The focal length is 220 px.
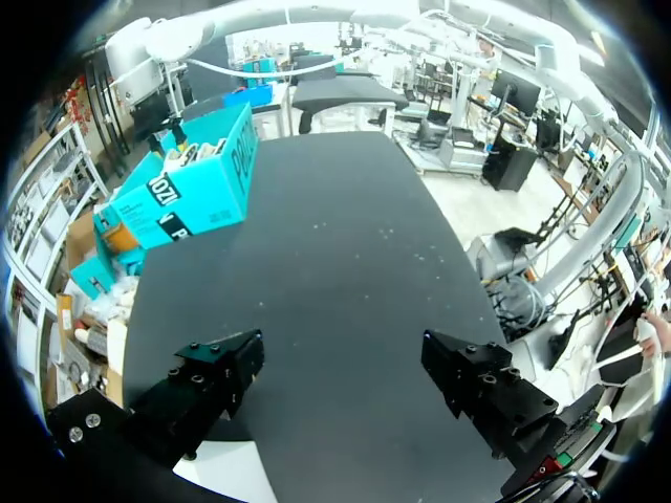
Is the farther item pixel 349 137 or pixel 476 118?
pixel 476 118

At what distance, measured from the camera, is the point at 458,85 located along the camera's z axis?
144.0 centimetres

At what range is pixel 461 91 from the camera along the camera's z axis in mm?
1397

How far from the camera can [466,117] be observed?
161.8cm

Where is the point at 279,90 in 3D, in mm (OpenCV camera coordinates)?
(-472, -1271, 1294)

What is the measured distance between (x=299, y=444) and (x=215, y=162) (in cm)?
42.5

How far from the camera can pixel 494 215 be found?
60.91 inches

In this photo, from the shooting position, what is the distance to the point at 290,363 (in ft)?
0.876

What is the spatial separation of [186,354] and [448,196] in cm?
191.2

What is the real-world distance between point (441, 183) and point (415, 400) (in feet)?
6.223

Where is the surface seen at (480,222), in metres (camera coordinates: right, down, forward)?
(1.091, -0.270, 1.478)

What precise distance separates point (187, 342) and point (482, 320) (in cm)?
47.7

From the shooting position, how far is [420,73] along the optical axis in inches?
96.45

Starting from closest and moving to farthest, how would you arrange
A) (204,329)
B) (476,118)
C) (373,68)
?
(204,329)
(476,118)
(373,68)

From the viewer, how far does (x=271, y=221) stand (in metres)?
0.417

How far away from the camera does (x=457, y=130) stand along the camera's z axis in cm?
156.9

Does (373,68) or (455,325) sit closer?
(455,325)

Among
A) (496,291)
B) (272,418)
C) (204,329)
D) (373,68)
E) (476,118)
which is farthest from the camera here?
(373,68)

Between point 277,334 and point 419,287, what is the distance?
22.6cm

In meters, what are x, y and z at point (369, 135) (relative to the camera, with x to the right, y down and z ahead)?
(0.095, -0.409, 0.664)

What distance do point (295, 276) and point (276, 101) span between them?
51.69 inches

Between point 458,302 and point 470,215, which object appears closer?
point 458,302

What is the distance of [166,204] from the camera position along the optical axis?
0.310 meters
